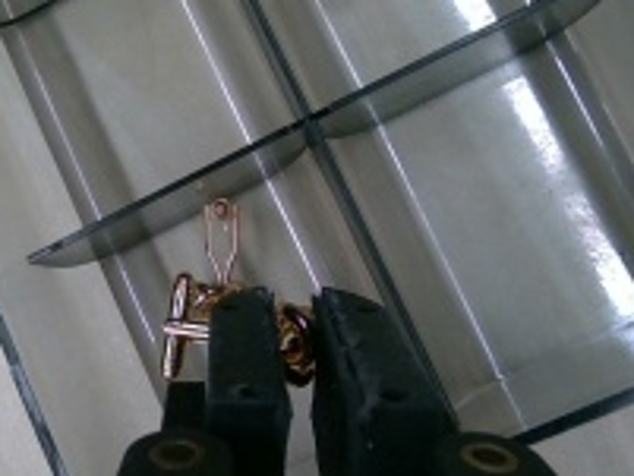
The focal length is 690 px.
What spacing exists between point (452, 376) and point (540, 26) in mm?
70

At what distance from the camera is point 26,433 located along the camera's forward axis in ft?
0.483

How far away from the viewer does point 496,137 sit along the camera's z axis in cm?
14.9

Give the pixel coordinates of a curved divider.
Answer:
(156,225)

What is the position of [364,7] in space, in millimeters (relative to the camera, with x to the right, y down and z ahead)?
(9, -49, 153)

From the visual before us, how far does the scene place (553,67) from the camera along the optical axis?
0.150 m

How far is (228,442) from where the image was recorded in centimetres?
7.3

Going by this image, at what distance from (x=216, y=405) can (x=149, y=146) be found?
3.61 inches

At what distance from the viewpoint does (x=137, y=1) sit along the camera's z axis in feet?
0.507

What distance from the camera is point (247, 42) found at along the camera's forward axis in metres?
0.153

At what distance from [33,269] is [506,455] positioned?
0.114 meters

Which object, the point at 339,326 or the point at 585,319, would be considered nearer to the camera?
the point at 339,326

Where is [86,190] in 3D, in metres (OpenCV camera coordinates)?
(-0.052, -0.011, 0.151)

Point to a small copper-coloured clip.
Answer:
[203, 319]

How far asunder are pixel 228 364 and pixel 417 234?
7.6 cm

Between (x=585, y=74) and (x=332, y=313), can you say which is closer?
(x=332, y=313)

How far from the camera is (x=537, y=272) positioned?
0.147 m

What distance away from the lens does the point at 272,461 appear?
0.245 feet

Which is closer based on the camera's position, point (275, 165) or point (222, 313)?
point (222, 313)
